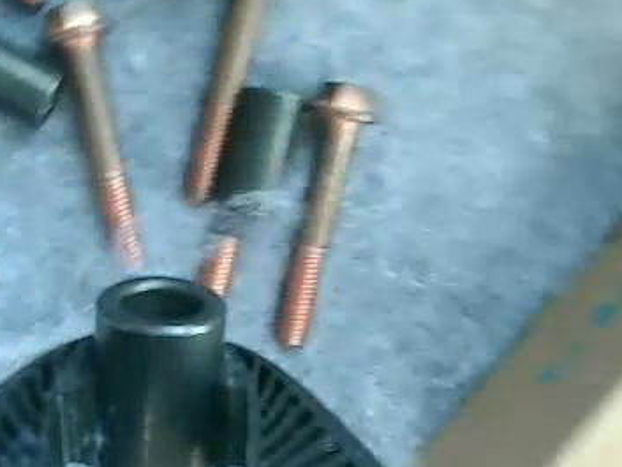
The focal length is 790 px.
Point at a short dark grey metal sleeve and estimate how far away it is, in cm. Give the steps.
Location: (159, 333)
Edges: (100, 407), (220, 411)
Span in pixels = √((220 − 100)² + (411 − 407)²) = 120 px
Actual span ≈ 1.9 cm
Distance from the camera = focal length × actual span ÷ span in pixels = 790 × 1.9 ÷ 120 = 12.5 cm
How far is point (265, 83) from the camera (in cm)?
22.7
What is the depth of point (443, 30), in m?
0.232
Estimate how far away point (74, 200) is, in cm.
22.3
